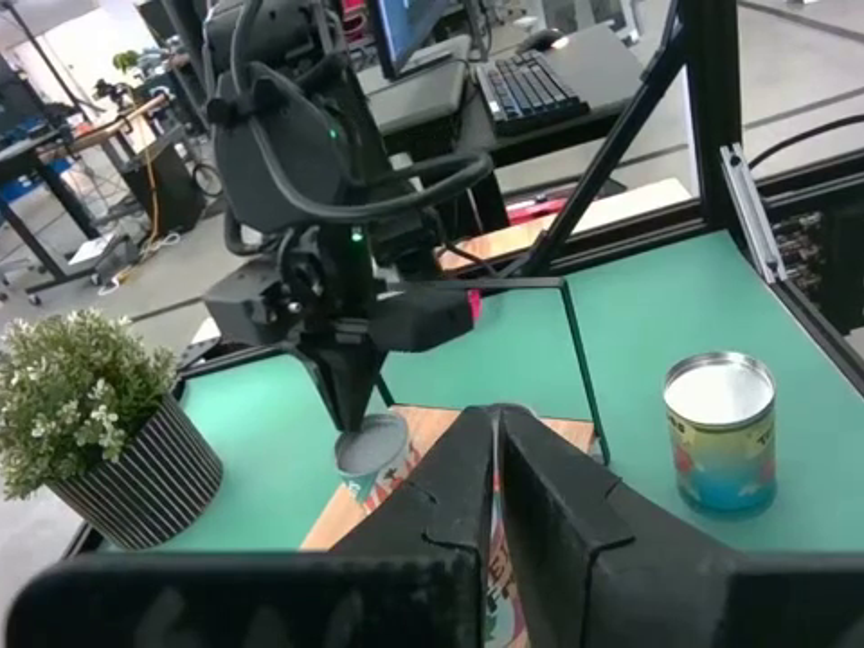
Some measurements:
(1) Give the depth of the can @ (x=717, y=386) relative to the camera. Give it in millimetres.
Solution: 375 mm
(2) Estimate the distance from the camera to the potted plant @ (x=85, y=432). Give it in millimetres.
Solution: 481 mm
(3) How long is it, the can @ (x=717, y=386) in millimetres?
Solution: 107 mm
